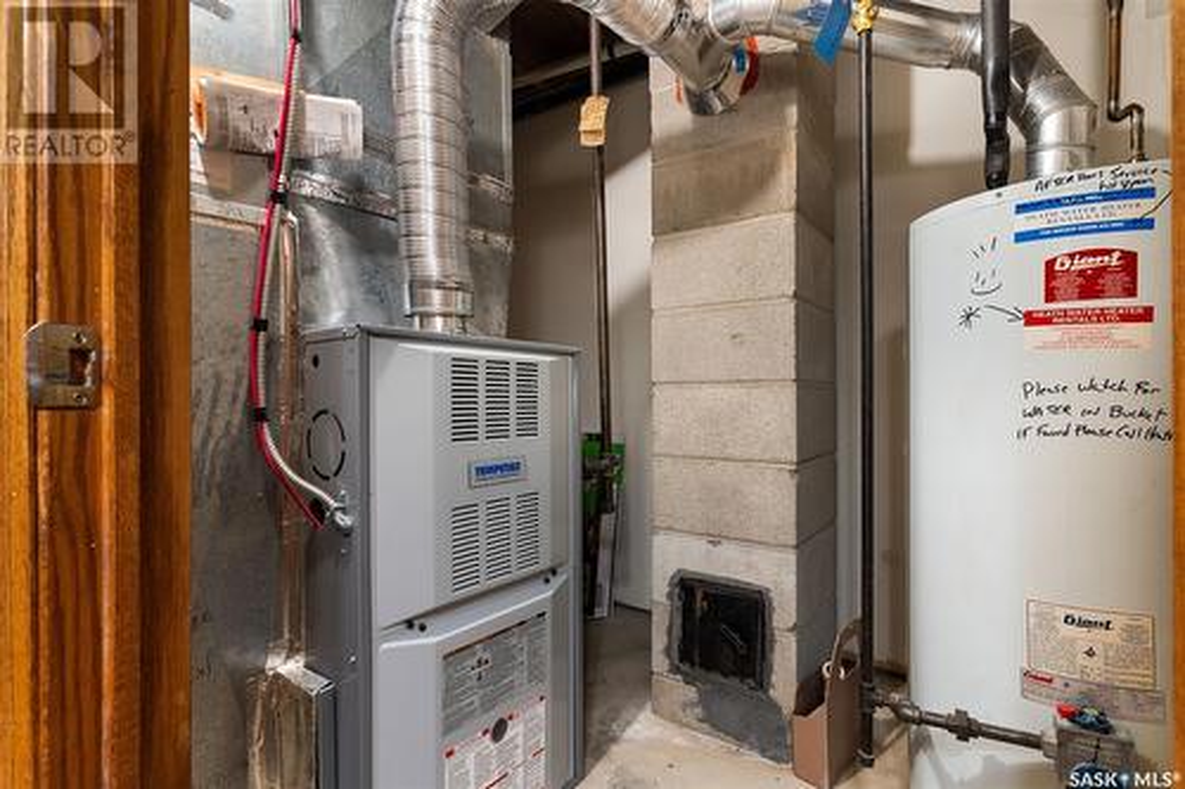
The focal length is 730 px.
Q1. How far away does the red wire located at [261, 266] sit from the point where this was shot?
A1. About 132.2 centimetres.

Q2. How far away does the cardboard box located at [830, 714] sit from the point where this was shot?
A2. About 153.8 centimetres.

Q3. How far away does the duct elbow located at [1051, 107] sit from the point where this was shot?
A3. About 134.6 centimetres.

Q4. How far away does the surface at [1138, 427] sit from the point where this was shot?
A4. About 105.8 centimetres.

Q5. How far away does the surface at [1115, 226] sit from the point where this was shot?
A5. About 106.3 centimetres.

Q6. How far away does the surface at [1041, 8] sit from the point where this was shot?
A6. About 179.2 centimetres.

